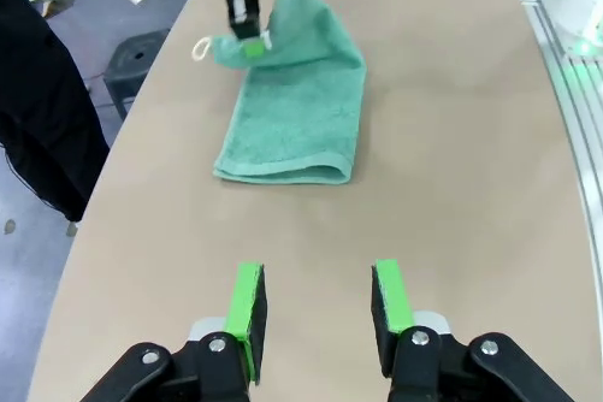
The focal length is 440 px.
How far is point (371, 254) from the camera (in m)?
0.429
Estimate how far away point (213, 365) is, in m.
0.091
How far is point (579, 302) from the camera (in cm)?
36.1
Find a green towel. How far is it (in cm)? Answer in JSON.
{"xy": [291, 132], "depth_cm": 53.3}
